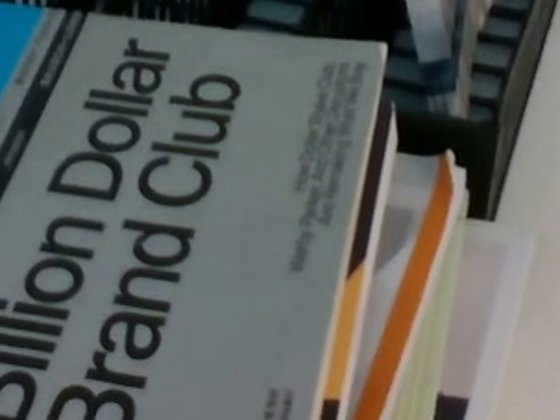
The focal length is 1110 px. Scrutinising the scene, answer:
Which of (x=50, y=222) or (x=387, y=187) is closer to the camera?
(x=50, y=222)

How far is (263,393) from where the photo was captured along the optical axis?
29.0 cm

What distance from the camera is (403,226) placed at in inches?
15.47

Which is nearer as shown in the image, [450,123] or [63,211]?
[63,211]

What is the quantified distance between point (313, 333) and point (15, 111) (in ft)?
0.43

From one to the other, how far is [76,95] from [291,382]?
5.16 inches

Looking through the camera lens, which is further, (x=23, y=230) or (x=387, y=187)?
(x=387, y=187)

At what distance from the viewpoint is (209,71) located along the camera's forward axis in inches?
14.60

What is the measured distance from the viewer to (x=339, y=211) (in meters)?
0.33

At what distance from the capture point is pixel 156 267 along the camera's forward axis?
0.32 metres

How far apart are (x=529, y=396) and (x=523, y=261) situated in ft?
0.18

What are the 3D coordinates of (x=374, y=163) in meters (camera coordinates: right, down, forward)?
(0.031, -0.015, 0.368)

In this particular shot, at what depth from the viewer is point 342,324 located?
13.02 inches

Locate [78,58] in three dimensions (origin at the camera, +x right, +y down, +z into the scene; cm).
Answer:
(-6.9, -5.2, 37.7)

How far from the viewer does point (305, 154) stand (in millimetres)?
346

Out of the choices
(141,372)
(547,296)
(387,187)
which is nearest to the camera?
(141,372)

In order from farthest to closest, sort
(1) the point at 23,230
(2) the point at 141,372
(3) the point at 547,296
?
(3) the point at 547,296 > (1) the point at 23,230 > (2) the point at 141,372

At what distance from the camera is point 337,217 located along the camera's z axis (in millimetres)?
329

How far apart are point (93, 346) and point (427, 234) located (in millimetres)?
139

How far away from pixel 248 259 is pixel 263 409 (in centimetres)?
4.9

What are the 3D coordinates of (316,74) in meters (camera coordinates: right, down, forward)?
(0.012, -0.045, 0.368)

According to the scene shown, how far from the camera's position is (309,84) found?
0.37 metres

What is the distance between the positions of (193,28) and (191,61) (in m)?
0.02
